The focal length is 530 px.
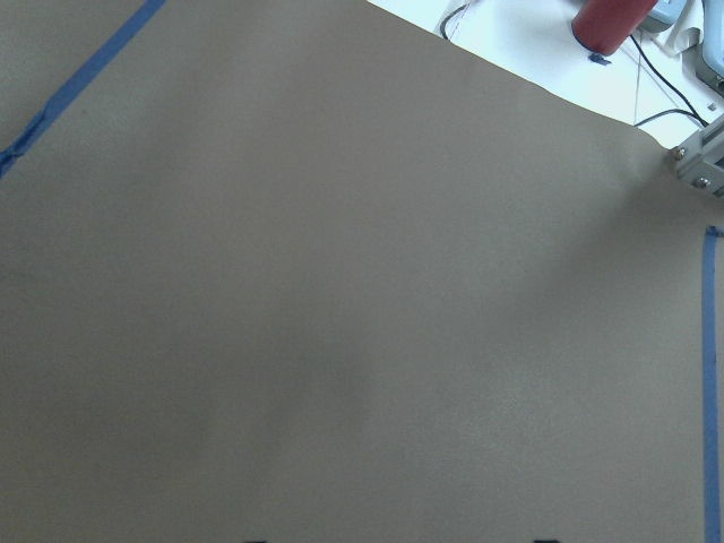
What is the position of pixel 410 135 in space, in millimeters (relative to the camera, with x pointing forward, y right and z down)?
(336, 30, -89)

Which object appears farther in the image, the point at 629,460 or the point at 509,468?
the point at 629,460

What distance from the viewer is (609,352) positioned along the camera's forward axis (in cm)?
30.4

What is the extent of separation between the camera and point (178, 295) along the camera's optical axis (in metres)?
0.25

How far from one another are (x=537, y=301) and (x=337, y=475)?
15.4 cm

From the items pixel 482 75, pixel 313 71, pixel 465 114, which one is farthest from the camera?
pixel 482 75

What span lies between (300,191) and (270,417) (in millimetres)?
125

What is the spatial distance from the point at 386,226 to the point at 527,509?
0.16 meters

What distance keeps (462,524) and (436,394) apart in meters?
0.06

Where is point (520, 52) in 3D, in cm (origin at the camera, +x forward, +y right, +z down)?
(58.3, 17.6, -24.6)

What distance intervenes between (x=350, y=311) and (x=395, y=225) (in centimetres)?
6.2

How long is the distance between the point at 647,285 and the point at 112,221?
1.035ft

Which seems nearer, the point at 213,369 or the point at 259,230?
the point at 213,369

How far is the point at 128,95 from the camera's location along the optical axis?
291 millimetres

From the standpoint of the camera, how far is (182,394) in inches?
9.06

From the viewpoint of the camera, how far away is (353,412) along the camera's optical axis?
0.25 meters

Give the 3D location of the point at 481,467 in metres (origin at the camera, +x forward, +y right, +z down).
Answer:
(0.252, 0.057, 0.092)

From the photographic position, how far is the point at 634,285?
332mm

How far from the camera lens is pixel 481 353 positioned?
28.0 cm

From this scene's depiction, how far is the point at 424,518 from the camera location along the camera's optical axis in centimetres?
23.4

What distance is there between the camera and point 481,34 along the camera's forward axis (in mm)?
577

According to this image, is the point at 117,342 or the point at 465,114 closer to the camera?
the point at 117,342

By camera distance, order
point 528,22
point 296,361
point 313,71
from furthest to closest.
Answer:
1. point 528,22
2. point 313,71
3. point 296,361
